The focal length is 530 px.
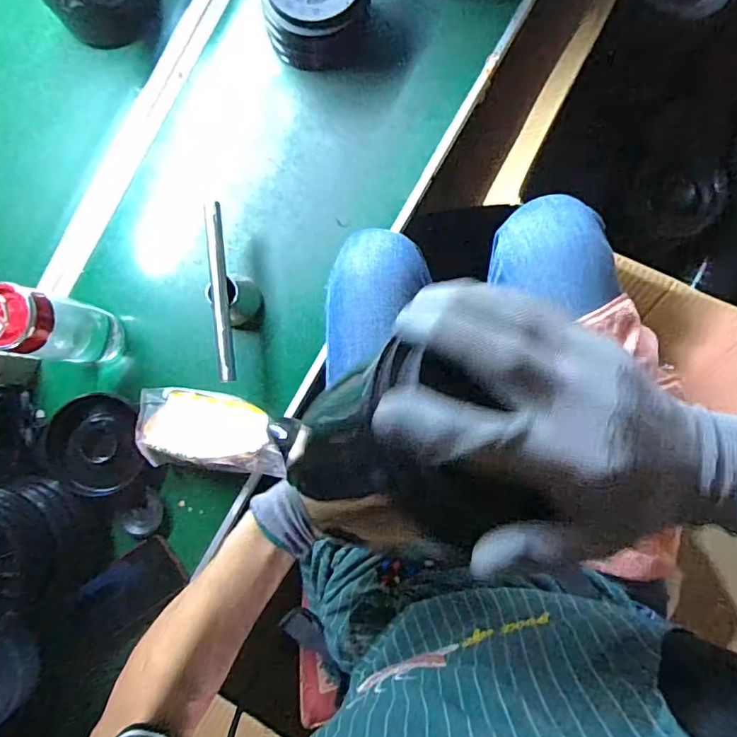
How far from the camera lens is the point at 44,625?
0.578 m

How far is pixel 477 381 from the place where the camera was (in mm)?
230

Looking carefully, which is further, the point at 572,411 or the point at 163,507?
the point at 163,507

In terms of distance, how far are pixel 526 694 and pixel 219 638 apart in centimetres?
22.7

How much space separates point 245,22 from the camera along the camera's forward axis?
2.321 feet

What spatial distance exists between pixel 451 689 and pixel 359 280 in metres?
0.347

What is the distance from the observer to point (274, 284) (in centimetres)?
64.4

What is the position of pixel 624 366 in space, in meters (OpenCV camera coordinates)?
(0.113, -0.001, 0.244)

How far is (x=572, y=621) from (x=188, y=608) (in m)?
0.281

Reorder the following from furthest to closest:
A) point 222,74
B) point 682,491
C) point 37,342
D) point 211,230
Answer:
point 222,74 > point 211,230 > point 37,342 > point 682,491

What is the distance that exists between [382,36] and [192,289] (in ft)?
1.262

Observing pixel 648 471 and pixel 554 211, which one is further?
pixel 554 211

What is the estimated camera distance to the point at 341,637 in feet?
1.707

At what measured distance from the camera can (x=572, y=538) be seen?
0.756ft

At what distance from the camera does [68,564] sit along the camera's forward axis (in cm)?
58.4

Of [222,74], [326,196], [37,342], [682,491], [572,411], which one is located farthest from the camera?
[222,74]

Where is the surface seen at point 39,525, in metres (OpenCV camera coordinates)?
(-0.374, 0.178, 0.579)

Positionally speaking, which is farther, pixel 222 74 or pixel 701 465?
pixel 222 74

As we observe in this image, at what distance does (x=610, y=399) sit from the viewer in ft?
0.768

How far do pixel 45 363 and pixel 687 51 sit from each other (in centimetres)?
91.4

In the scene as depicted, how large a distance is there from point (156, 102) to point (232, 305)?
31.4 cm

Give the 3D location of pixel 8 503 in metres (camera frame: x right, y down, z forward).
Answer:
(-0.389, 0.146, 0.547)

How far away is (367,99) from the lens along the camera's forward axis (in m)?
0.664
